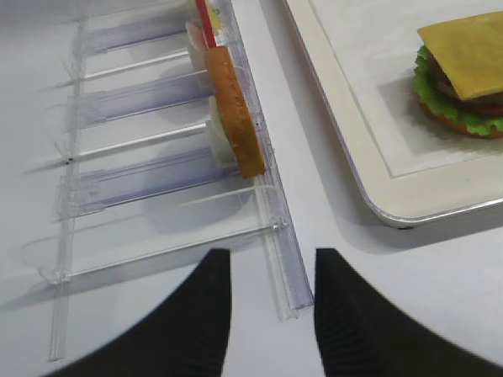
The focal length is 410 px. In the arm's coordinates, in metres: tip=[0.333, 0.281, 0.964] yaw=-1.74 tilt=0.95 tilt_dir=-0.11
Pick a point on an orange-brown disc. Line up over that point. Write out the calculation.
Orange-brown disc: at (236, 118)
Spot straight below the gripper: (292, 371)
Gap right in the picture ~ -0.029 m
Gap up in the picture ~ 0.137 m
Picture right, in the arm's axes = (cos(yaw), sin(yaw)) = (cos(-1.74), sin(-1.74)) = (-0.168, -0.986)
Picture up, in the arm's axes = (-sin(yaw), cos(yaw)) = (0.986, -0.168)
Move = gap right * picture right + gap up * picture up = -0.029 * (-0.168, -0.986) + 0.137 * (0.986, -0.168) = (0.140, 0.006) m
Goal = tip + move = (0.333, 0.281) + (0.140, 0.006) = (0.473, 0.287) m
Length of the move = sqrt(0.140**2 + 0.006**2) = 0.140 m
Lined up already (within 0.02 m)? 0.140 >= 0.02, so no
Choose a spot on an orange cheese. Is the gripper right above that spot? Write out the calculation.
Orange cheese: at (484, 52)
Spot straight below the gripper: (292, 371)
Gap right in the picture ~ 0.156 m
Gap up in the picture ~ 0.215 m
Picture right, in the arm's axes = (cos(yaw), sin(yaw)) = (cos(-1.74), sin(-1.74)) = (-0.168, -0.986)
Picture up, in the arm's axes = (-sin(yaw), cos(yaw)) = (0.986, -0.168)
Move = gap right * picture right + gap up * picture up = 0.156 * (-0.168, -0.986) + 0.215 * (0.986, -0.168) = (0.186, -0.190) m
Goal = tip + move = (0.333, 0.281) + (0.186, -0.190) = (0.519, 0.091) m
Length of the move = sqrt(0.186**2 + (-0.190)**2) = 0.266 m
Lined up (within 0.02 m)? 0.266 >= 0.02, so no
